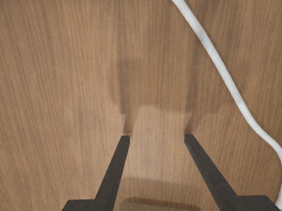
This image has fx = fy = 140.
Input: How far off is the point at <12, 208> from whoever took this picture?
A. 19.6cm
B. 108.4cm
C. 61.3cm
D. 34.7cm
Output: A
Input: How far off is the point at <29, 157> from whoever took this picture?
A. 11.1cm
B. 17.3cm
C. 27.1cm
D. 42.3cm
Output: B
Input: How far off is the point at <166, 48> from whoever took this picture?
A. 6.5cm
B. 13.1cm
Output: B
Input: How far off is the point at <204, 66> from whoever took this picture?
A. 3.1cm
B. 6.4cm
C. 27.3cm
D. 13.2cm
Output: D
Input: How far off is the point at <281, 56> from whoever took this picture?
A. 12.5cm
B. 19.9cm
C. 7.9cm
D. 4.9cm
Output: A
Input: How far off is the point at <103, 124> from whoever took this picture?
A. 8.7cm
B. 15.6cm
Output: B
